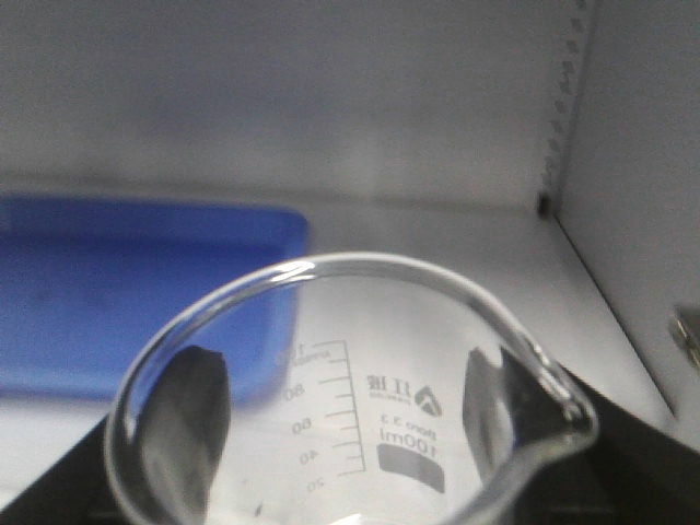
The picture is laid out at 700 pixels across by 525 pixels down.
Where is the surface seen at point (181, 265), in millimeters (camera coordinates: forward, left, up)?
(497, 156, -18)

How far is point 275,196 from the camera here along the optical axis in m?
0.65

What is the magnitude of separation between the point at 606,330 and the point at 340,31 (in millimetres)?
389

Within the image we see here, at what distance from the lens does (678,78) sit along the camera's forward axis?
1.242 feet

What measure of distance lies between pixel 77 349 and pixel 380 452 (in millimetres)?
318

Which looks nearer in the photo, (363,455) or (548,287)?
(363,455)

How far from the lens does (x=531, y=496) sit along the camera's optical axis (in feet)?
0.25

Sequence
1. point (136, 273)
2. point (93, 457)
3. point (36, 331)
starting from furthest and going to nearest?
point (136, 273) → point (36, 331) → point (93, 457)

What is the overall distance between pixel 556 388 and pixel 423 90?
54.0 centimetres

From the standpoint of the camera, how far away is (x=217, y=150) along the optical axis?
0.64 metres

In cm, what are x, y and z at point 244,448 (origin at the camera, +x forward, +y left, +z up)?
(12.2, 2.4, -4.6)

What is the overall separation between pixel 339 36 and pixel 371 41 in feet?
0.11

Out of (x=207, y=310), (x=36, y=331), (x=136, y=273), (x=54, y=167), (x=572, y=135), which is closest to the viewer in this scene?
(x=207, y=310)

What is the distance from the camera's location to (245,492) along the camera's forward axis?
118 millimetres

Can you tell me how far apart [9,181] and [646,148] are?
68.8 cm

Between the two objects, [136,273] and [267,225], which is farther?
[267,225]

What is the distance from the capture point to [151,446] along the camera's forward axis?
86 millimetres

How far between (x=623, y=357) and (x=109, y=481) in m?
0.41

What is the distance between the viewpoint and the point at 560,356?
0.40 meters

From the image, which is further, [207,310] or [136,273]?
[136,273]

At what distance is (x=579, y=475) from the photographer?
3.13 inches

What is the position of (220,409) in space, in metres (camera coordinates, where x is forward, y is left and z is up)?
(0.113, 0.027, -0.034)

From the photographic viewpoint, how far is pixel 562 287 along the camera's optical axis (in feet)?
1.61
